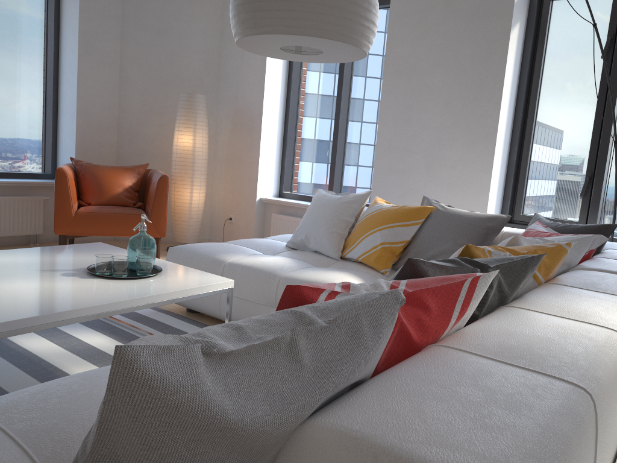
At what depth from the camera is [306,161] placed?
5.52 metres

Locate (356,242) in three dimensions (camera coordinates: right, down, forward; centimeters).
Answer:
(29, 6, 322)

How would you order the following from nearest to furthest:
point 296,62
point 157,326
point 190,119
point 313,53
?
point 313,53, point 157,326, point 190,119, point 296,62

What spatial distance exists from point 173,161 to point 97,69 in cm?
117

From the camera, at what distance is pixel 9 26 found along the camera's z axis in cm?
497

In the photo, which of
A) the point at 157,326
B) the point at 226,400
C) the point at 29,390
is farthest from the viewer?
the point at 157,326

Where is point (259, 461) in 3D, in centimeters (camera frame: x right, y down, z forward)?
(-6, 27, 63)

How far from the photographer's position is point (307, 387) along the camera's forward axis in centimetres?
66

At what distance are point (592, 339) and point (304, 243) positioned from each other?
2.52 meters

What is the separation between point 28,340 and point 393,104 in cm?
313

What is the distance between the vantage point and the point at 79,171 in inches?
184

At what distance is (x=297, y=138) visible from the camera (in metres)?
5.57

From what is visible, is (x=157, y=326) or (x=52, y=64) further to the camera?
(x=52, y=64)

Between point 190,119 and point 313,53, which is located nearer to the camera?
point 313,53

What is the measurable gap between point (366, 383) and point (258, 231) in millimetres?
4706

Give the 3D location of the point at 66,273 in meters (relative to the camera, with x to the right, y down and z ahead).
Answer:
(-1.05, 0.18, 2.33)

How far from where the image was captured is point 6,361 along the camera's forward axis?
94.7 inches

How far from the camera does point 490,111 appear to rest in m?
3.91

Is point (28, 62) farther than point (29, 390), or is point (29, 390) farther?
point (28, 62)

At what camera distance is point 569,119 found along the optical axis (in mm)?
4021

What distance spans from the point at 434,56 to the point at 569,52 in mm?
987

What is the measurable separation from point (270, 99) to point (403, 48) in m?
1.52

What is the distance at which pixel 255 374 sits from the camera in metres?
0.62
